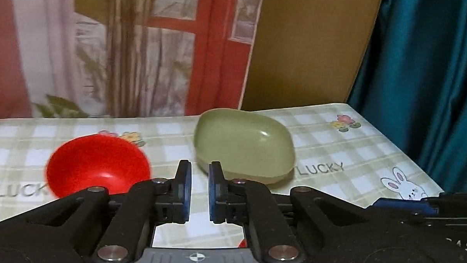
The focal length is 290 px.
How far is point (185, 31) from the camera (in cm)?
45.5
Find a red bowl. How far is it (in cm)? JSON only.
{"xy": [99, 166], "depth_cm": 33.8}
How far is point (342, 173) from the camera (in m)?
0.41
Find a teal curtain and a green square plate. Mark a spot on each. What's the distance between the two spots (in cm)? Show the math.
Teal curtain: pixel (436, 30), depth ~ 44.0 cm
Green square plate: pixel (244, 147), depth ~ 43.8 cm
Difference in the image plane ~ 47.6 cm
Depth difference = 44.0 - 43.8 = 0.2 cm
Total distance = sqrt(difference in the image plane**2 + depth difference**2) = sqrt(47.6**2 + 0.2**2) = 47.6 cm
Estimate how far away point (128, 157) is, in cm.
33.3
